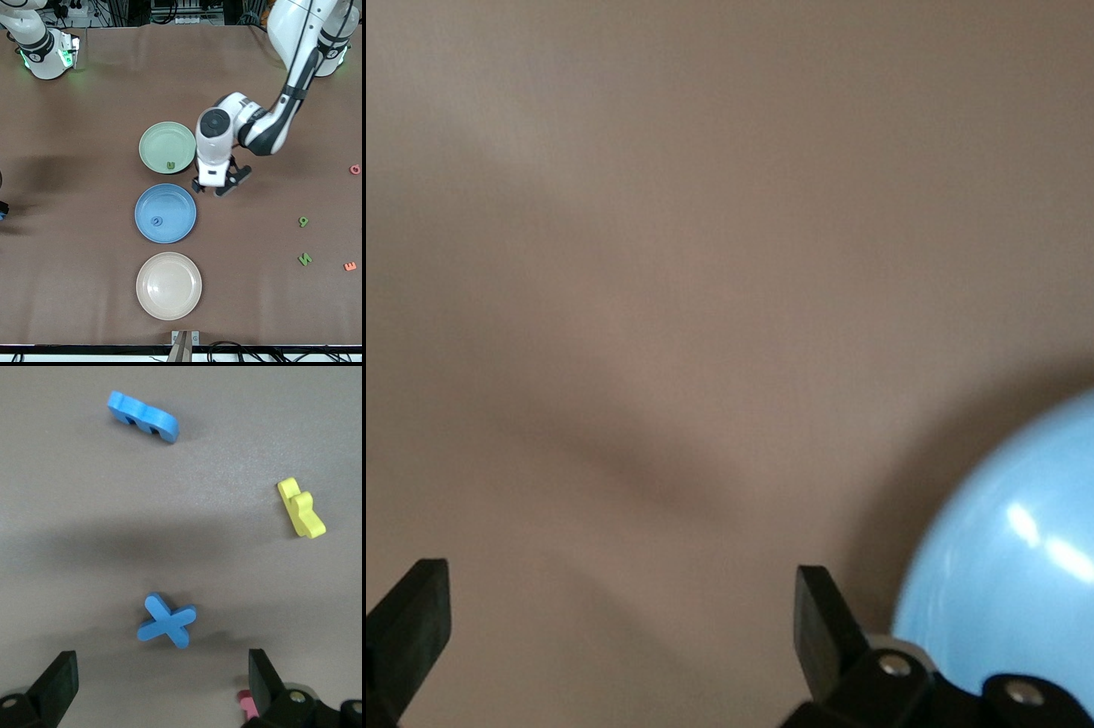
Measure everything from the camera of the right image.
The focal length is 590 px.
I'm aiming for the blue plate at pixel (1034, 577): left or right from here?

The blue plate at pixel (1034, 577)? right.

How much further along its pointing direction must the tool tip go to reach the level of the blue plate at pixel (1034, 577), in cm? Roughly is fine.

4 centimeters ahead.

